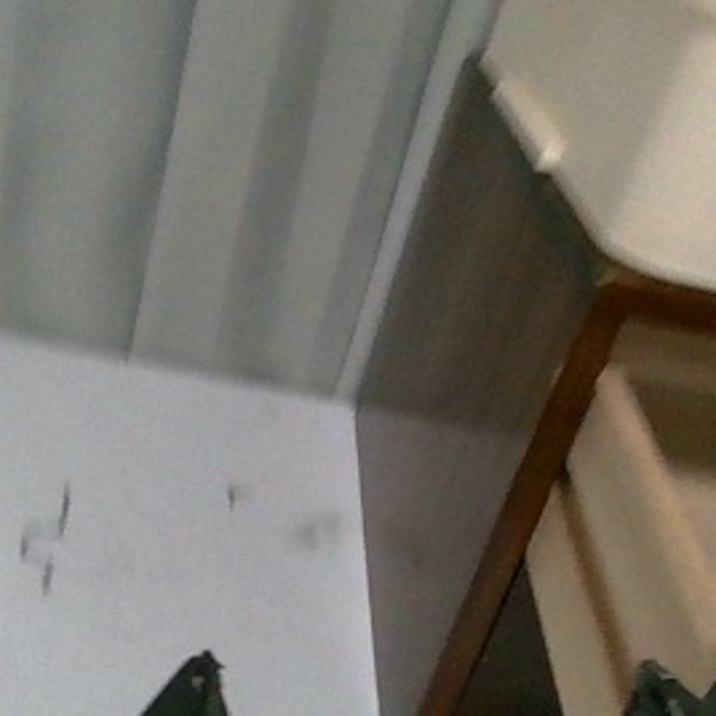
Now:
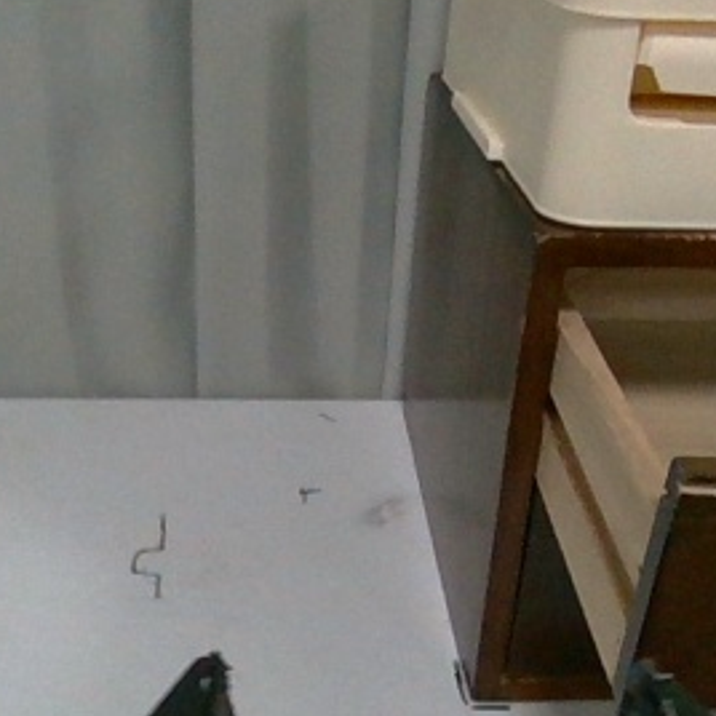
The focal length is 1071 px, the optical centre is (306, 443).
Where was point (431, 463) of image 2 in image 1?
[381, 489]
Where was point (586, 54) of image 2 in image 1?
[711, 69]
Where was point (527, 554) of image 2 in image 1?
[495, 630]
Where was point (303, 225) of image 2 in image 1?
[287, 192]
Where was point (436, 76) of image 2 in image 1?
[476, 55]
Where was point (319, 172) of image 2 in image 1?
[317, 136]
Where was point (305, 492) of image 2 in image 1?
[234, 494]
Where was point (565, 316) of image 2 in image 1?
[608, 376]
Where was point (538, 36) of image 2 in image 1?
[645, 34]
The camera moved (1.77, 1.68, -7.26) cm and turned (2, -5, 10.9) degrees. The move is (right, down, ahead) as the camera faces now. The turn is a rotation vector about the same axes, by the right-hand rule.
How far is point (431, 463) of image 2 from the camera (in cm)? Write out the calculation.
Same point in image 1: (381, 489)
Lens distortion: small
Corrected for the turn = (381, 489) rotated by (-2, 5, -10.9) degrees = (486, 503)
Disparity in x = 486 - 431 = 55 px
Pixels from centre = 486 - 306 = 180 px
Depth = (focal length × move right - pixels from centre × move ahead) / disparity = (1071 × 1.77 - 180 × (-7.26)) / 55 = (1895.67 - (-1306.8)) / 55 = 3202.47 / 55 = 58.2 cm
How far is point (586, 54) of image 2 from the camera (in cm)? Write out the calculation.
Same point in image 1: (711, 69)
Lens distortion: small
Corrected for the turn = (711, 69) rotated by (-2, 5, -10.9) degrees = (737, 18)
Disparity in x = 737 - 586 = 151 px
Pixels from centre = 737 - 306 = 431 px
Depth = (focal length × move right - pixels from centre × move ahead) / disparity = (1071 × 1.77 - 431 × (-7.26)) / 151 = (1895.67 - (-3129.06)) / 151 = 5024.73 / 151 = 33.3 cm
